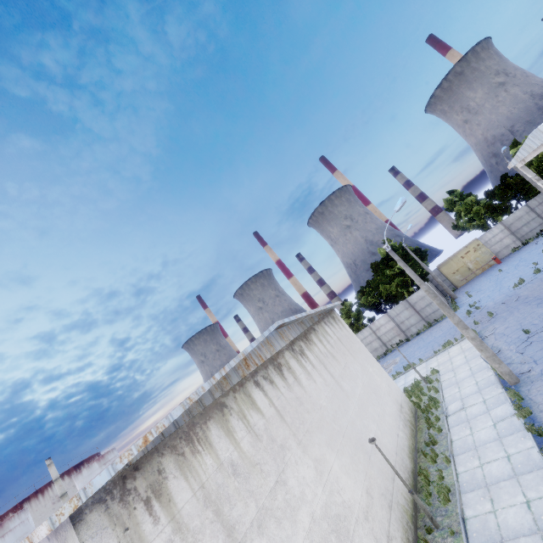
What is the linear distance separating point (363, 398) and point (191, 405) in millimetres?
9582

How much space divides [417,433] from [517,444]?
17.8ft

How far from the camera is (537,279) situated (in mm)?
21609

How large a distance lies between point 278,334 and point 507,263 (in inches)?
1290

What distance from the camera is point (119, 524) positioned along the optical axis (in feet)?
15.9

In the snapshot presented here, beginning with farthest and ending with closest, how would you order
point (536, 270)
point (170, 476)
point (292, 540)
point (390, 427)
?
point (536, 270) → point (390, 427) → point (292, 540) → point (170, 476)

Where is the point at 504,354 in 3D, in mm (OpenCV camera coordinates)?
(13531, 4806, 15773)

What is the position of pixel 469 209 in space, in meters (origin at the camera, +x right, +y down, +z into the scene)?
(30.28, -9.40, 41.50)

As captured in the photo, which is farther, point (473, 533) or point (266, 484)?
point (473, 533)

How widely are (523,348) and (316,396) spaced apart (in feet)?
41.5

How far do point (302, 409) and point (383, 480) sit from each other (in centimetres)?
429

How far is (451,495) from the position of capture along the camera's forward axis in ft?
33.3

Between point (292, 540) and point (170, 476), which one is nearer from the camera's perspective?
point (170, 476)

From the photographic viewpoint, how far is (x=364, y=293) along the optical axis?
38156mm

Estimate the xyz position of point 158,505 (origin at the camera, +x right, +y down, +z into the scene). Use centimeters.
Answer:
(-225, 465, 540)

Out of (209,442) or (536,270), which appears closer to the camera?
(209,442)

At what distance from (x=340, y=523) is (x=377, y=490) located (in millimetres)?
2732

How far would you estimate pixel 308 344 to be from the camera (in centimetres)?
1338

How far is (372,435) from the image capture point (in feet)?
39.1

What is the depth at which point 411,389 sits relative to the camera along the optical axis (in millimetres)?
18375

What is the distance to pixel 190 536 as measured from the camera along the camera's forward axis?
541 cm

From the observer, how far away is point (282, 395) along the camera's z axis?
386 inches

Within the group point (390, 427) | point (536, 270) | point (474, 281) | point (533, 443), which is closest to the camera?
point (533, 443)
